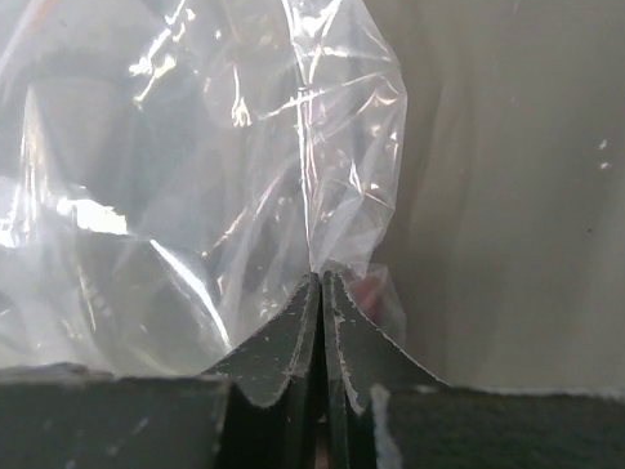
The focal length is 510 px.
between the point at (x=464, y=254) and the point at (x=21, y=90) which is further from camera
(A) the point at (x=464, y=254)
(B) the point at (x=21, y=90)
(B)
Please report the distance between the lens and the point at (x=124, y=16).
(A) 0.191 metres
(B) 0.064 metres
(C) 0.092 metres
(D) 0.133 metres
(A)
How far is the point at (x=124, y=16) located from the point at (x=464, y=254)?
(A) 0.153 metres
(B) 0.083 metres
(A)
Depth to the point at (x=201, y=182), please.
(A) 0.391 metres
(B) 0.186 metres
(B)
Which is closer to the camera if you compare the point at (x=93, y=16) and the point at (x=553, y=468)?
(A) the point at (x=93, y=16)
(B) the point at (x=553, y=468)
(B)
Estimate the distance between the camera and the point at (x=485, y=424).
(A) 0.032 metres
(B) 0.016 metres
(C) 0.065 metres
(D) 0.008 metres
(A)
